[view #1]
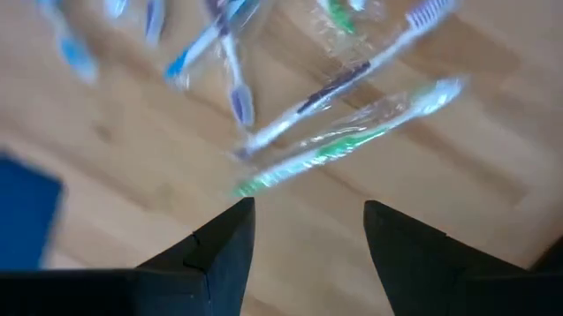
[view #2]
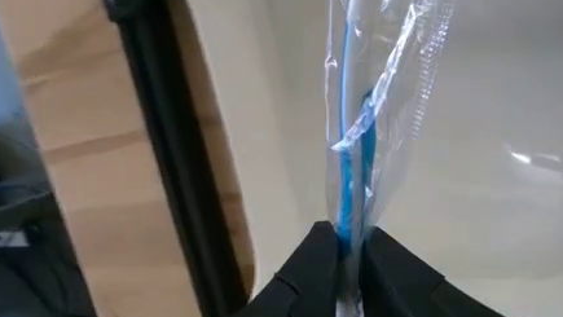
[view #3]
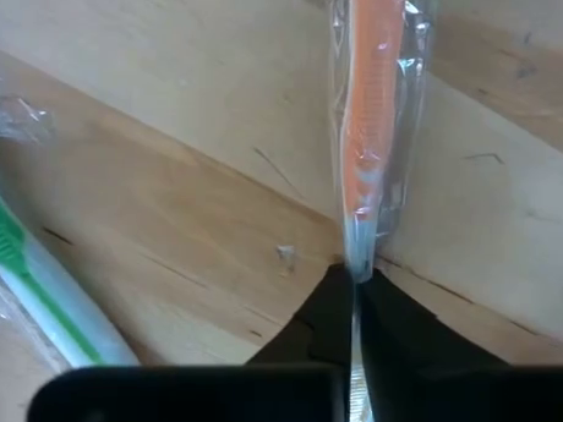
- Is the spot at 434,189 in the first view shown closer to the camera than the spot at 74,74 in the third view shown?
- No
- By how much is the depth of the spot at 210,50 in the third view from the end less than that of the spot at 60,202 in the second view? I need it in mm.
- 85 mm
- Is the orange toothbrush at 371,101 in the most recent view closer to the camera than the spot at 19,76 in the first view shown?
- Yes
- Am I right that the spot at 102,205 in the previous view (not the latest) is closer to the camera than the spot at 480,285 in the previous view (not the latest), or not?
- No
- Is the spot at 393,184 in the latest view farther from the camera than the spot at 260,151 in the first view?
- No
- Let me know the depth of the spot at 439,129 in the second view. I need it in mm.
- 179 mm
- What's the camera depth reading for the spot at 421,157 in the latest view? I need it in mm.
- 91 mm
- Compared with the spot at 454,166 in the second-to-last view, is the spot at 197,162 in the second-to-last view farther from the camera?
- Yes
